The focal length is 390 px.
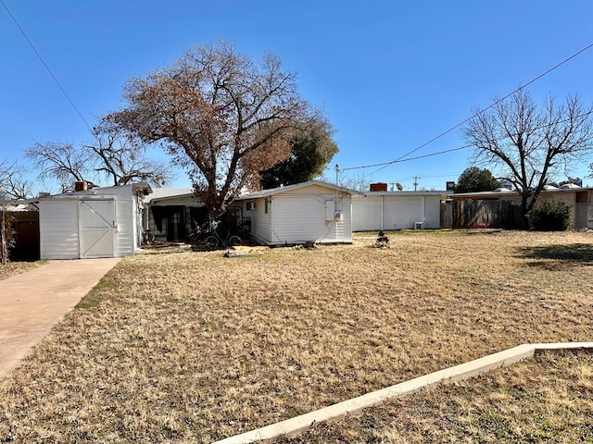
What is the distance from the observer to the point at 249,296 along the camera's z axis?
6.97m

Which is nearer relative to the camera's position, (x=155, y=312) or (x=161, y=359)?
(x=161, y=359)

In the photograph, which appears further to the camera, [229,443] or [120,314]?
[120,314]

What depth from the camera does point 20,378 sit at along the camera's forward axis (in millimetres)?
3533

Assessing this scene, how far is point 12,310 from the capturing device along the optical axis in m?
5.99

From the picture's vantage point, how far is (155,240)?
18891 millimetres

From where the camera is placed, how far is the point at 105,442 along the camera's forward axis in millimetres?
2580

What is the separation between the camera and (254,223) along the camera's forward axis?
18.5 metres

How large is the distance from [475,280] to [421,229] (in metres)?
15.7

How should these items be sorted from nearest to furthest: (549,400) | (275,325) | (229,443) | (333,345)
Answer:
1. (229,443)
2. (549,400)
3. (333,345)
4. (275,325)

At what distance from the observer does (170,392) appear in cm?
330

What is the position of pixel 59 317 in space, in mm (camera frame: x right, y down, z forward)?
(-3415, 1383, 5559)

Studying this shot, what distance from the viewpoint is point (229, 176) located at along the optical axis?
1791cm

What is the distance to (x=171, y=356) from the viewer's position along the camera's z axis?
13.5 feet

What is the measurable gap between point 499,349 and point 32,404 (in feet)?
14.5

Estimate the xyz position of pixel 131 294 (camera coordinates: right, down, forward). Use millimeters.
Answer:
(-3068, 1349, 7148)

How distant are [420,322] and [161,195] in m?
20.9

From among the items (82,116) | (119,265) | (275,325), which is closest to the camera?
(275,325)

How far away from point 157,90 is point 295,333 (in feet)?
46.1

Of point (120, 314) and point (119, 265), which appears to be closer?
point (120, 314)

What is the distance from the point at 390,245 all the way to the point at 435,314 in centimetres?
980

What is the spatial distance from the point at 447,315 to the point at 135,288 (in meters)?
5.82

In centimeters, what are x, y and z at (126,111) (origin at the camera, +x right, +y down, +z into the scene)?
(-747, -487, 1694)
